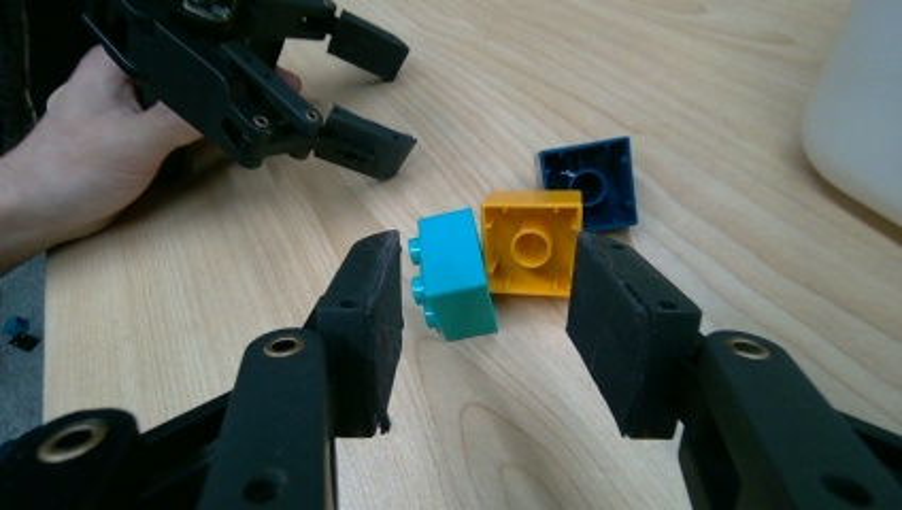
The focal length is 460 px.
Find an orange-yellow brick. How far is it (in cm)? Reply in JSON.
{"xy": [530, 217], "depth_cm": 15.1}
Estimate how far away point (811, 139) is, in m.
0.160
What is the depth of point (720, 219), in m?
0.169
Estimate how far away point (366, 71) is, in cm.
26.1
